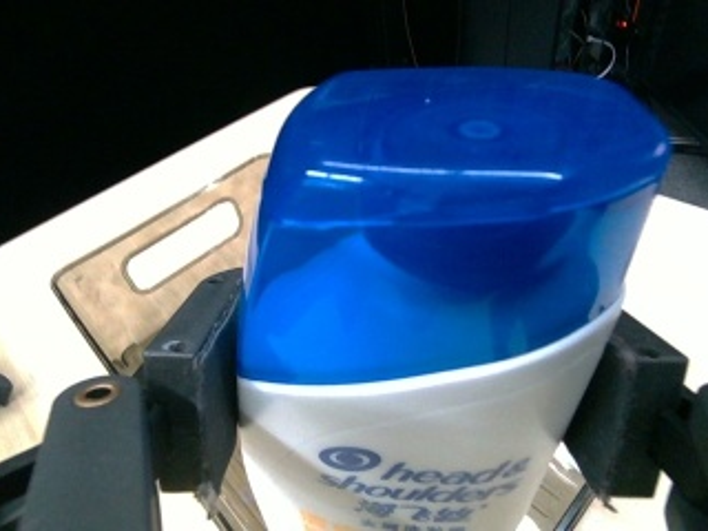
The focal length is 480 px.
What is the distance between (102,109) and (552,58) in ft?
3.179

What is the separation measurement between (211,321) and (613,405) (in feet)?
0.208

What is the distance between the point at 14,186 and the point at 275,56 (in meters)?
0.602

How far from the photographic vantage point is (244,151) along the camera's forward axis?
48.5 centimetres

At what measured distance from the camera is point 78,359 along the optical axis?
1.038 feet

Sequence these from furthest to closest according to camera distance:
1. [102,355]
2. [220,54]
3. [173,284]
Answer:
1. [220,54]
2. [173,284]
3. [102,355]

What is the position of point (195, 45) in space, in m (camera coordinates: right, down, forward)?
(-0.324, -0.450, 0.969)

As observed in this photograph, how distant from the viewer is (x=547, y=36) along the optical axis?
1.073 m

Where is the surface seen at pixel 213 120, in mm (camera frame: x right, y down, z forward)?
(-316, -326, 1070)

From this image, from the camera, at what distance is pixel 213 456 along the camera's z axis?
0.073 m

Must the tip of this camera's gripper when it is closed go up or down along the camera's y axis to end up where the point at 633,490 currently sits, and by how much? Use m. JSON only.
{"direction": "down", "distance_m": 0.026}

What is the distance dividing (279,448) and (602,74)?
60.56 inches

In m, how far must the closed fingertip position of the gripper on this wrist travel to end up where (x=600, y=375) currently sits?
0.049

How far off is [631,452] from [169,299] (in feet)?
0.970

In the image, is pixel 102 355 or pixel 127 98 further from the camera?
pixel 127 98

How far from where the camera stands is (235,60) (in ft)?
3.401

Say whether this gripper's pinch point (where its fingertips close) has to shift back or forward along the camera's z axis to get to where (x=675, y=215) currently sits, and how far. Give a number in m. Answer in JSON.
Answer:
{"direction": "forward", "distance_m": 0.217}

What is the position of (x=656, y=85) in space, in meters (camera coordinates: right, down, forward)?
(0.884, -0.529, 1.423)

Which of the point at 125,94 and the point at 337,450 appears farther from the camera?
the point at 125,94

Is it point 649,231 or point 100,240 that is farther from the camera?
point 100,240

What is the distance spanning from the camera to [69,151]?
2.983 feet

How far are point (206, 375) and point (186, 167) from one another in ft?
1.485

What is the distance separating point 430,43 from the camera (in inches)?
47.51

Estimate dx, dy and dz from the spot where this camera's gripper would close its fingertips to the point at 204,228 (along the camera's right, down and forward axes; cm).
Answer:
(-13.1, -3.9, 28.6)

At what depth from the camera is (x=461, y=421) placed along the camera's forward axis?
0.225ft

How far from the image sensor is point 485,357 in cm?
6.4

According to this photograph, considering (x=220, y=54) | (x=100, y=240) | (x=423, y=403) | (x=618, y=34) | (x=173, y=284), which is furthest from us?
(x=618, y=34)
